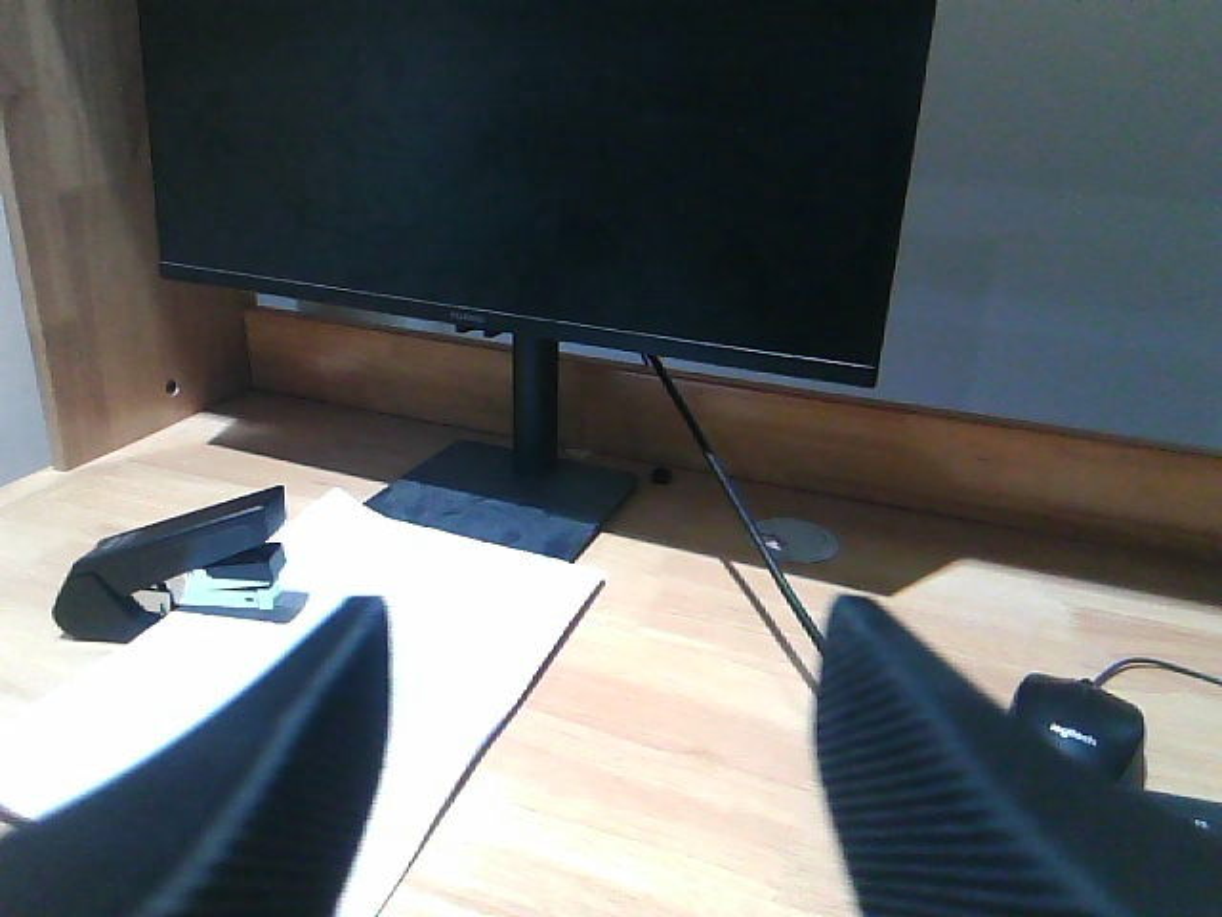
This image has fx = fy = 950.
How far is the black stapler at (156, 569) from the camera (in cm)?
53.8
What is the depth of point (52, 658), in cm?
53.4
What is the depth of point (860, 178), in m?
0.52
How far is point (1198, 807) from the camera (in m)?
0.41
